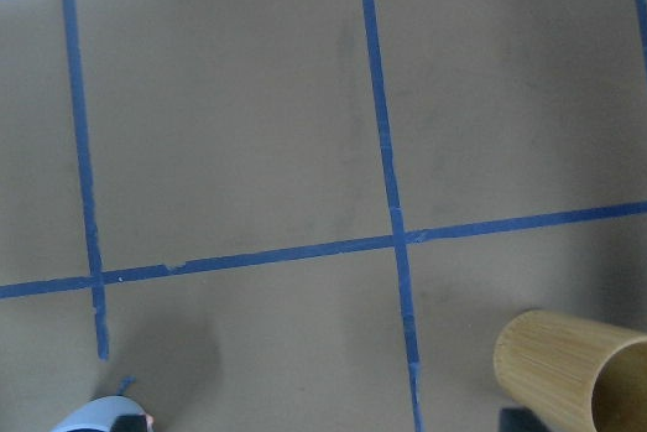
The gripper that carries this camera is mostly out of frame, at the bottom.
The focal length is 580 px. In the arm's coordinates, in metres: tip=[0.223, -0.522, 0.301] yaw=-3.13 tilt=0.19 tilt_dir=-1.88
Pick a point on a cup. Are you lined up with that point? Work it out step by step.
Cup: at (591, 376)
Going straight down, the gripper lands at: (271, 312)
Gap right in the image ≈ 0.187 m
Gap up in the image ≈ -0.030 m
Image right, in the arm's axes = (cos(yaw), sin(yaw)) = (cos(-3.13), sin(-3.13)) = (-1.000, -0.012)
Image up, in the arm's axes = (-sin(yaw), cos(yaw)) = (0.012, -1.000)
Move = gap right * image right + gap up * image up = 0.187 * (-1.000, -0.012) + (-0.030) * (0.012, -1.000) = (-0.187, 0.028) m
Target = tip + move = (0.223, -0.522) + (-0.187, 0.028) = (0.036, -0.494) m
Distance to move = sqrt((-0.187)^2 + 0.028^2) = 0.189 m
Lined up (within 0.02 m)? 0.189 >= 0.02, so no
